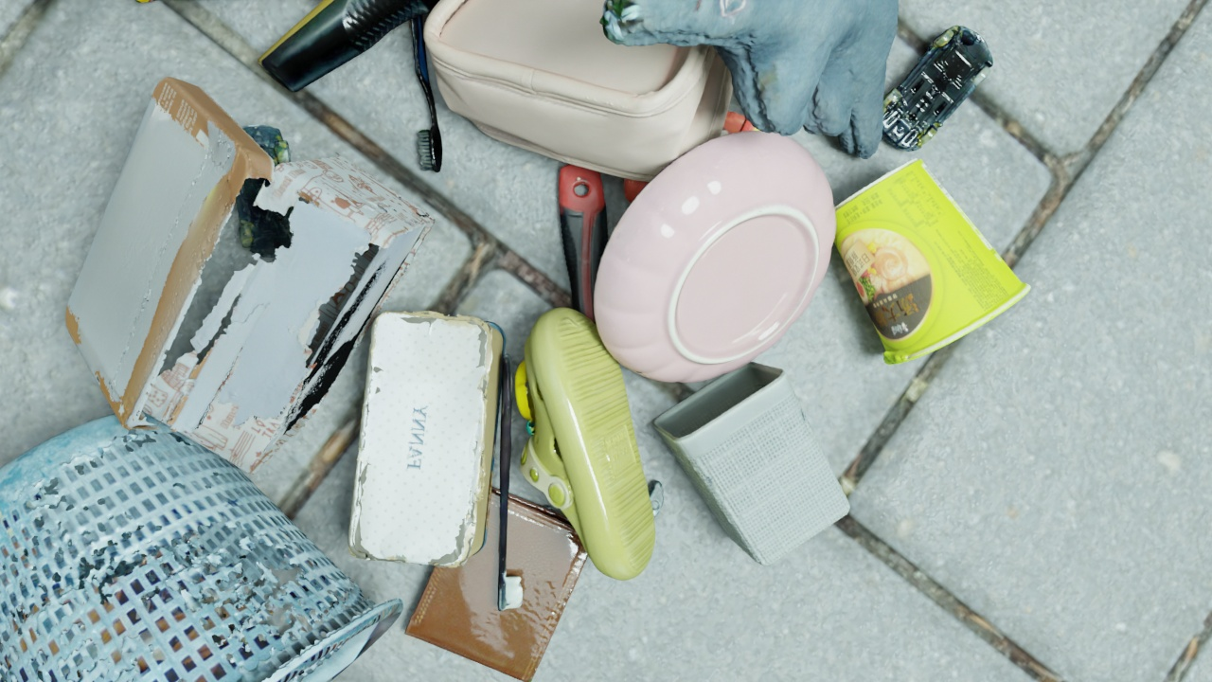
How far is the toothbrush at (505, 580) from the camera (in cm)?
60.7
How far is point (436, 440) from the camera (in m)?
0.566
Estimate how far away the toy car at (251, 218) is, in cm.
60.1
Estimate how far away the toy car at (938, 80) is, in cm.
66.8
